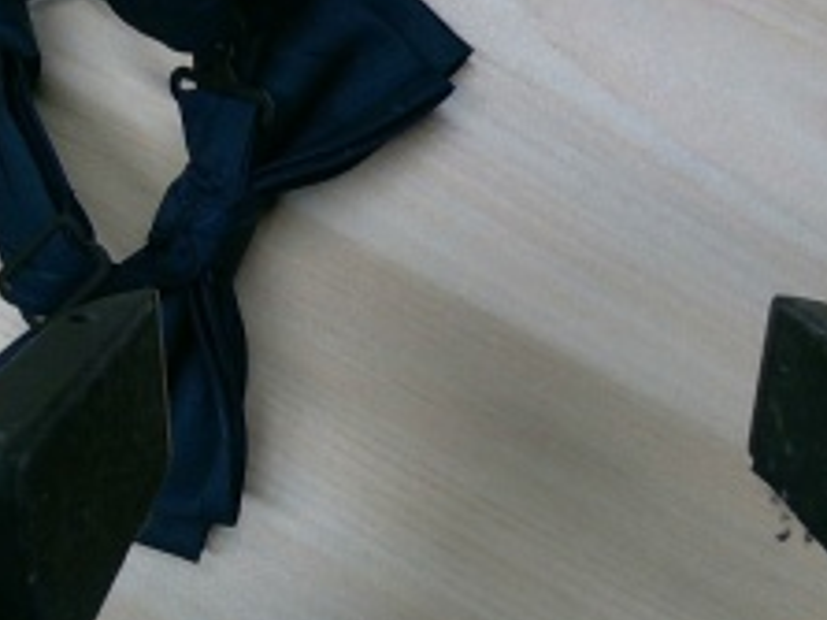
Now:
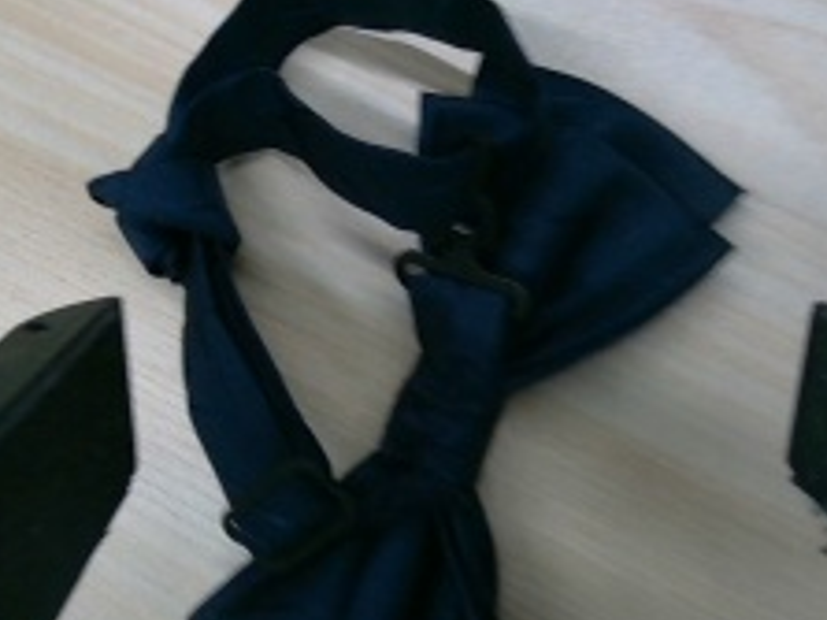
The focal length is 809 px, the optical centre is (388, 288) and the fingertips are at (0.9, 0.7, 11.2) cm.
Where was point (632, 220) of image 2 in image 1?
[375, 61]
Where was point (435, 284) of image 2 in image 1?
[201, 97]
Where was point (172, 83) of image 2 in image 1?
out of view
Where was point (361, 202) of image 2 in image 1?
[148, 29]
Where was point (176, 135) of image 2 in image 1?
out of view
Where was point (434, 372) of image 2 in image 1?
[195, 171]
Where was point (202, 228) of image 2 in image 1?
[3, 41]
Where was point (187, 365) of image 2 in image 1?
out of view
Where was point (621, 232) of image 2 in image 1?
[365, 70]
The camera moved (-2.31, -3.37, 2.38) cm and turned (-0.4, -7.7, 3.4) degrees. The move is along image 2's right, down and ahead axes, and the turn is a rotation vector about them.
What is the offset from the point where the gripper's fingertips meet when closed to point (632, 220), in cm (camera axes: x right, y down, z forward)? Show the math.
Same point in image 1: (375, 61)
Lens distortion: small
Corrected for the turn = (375, 61) rotated by (0.4, 7.7, -3.4) degrees = (470, 51)
Parallax in y = 51 − 220 = -169 px
Pixels from centre = 51 − 288 = -237 px
Depth = (focal length × move down − pixels from centre × move ahead) ÷ parallax = (809 × (-3.37) − (-237) × 2.38) ÷ (-169) = (-2726.33 − (-564.06)) ÷ (-169) = -2162.27 ÷ (-169) = 12.8 cm
Right of the camera = (x − centre x) × depth ÷ focal length = (632 − 388) × 12.8 ÷ 809 = 3.9 cm
Down from the camera = (y − centre y) × depth ÷ focal length = (220 − 288) × 12.8 ÷ 809 = -1.1 cm
Offset = (right, down, depth) − fingertips = (3.9, -1.1, 12.8) − (0.9, 0.7, 11.2) = (3.0, -1.8, 1.6) cm
Between the fingers? no
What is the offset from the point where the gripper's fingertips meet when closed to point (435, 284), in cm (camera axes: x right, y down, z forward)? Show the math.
Same point in image 1: (201, 97)
Lens distortion: small
Corrected for the turn = (201, 97) rotated by (0.4, 7.7, -3.4) degrees = (302, 103)
Parallax in y = 103 − 284 = -181 px
Pixels from centre = 103 − 288 = -185 px
Depth = (focal length × move down − pixels from centre × move ahead) ÷ parallax = (809 × (-3.37) − (-185) × 2.38) ÷ (-181) = (-2726.33 − (-440.3)) ÷ (-181) = -2286.03 ÷ (-181) = 12.6 cm
Right of the camera = (x − centre x) × depth ÷ focal length = (435 − 388) × 12.6 ÷ 809 = 0.7 cm
Down from the camera = (y − centre y) × depth ÷ focal length = (284 − 288) × 12.6 ÷ 809 = -0.1 cm
Offset = (right, down, depth) − fingertips = (0.7, -0.1, 12.6) − (0.9, 0.7, 11.2) = (-0.2, -0.8, 1.4) cm
Between the fingers? no
